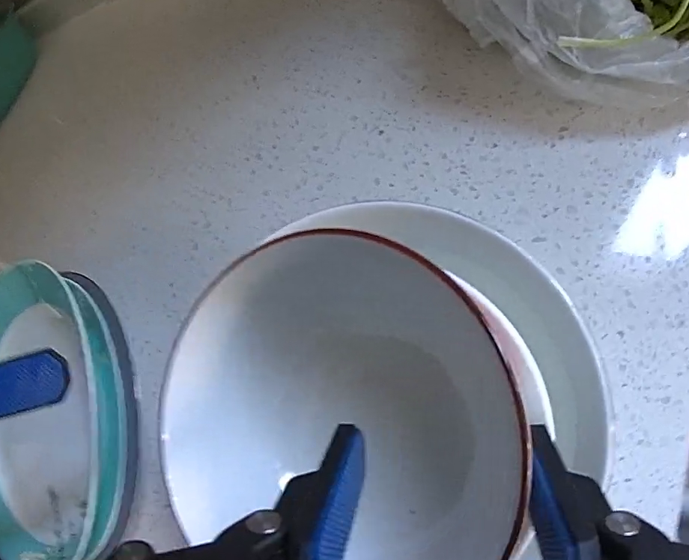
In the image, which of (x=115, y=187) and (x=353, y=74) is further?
(x=115, y=187)

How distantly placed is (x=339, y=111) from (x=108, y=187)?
17.9cm

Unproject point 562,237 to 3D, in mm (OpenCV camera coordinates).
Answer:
(96, -20, 188)

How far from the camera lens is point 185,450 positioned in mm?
133

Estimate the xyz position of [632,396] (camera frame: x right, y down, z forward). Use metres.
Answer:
(0.118, 0.048, 0.159)

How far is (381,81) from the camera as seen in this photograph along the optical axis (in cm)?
24.4

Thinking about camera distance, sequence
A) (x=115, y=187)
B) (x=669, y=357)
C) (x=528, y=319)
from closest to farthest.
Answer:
(x=528, y=319) < (x=669, y=357) < (x=115, y=187)

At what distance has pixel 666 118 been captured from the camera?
18.6cm

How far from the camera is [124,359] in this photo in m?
0.232

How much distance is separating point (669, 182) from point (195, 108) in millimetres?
290

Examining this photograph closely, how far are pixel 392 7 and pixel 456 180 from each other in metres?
0.144

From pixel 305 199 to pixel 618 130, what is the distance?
0.541ft

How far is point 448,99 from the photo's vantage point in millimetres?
227

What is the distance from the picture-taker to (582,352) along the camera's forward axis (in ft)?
0.387

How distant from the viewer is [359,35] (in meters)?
0.262

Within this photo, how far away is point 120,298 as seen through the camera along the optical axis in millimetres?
264

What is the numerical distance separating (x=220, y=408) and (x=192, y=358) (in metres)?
0.018

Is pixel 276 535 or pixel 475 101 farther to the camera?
pixel 475 101

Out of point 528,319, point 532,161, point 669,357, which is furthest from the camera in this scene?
point 532,161

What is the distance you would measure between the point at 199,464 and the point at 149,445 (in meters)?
0.121

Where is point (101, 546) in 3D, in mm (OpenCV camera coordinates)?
(-143, 138, 195)

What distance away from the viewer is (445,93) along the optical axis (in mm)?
229

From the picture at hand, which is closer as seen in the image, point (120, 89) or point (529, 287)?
point (529, 287)
